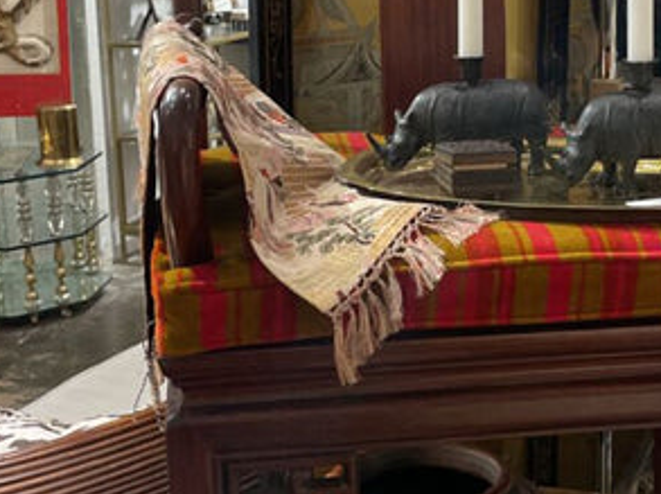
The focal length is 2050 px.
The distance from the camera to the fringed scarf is 5 ft.
